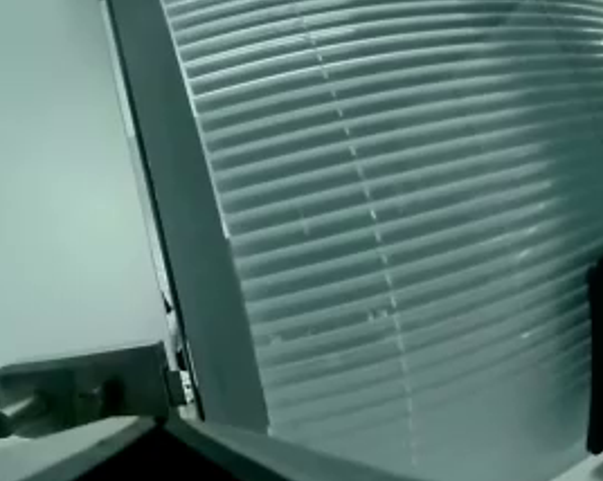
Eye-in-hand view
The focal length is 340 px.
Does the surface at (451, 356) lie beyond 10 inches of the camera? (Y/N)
Y
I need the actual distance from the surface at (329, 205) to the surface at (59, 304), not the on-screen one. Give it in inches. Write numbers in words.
eleven inches
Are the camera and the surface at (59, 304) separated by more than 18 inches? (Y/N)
N
